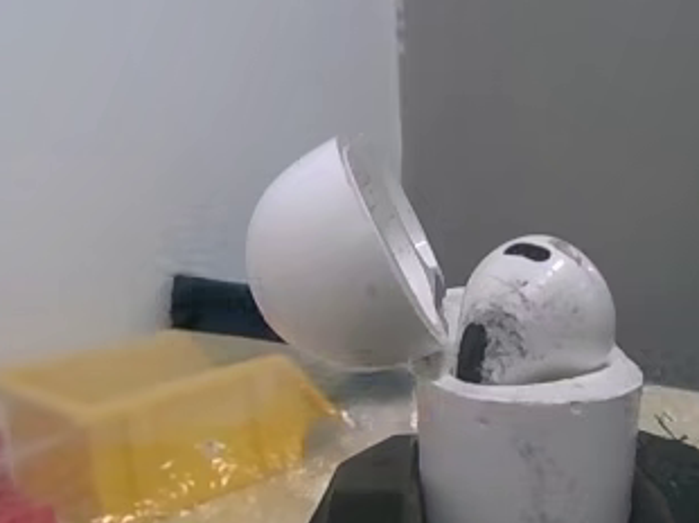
Question: Numbering them 1 and 2 from the left in this photo, which gets number 1, the lid or the earbud @ (537, 316)?
Answer: The lid.

Question: Which side edge of the image is the earbud @ (537, 316) not nearer to than the lid, right or left?
Answer: Left.

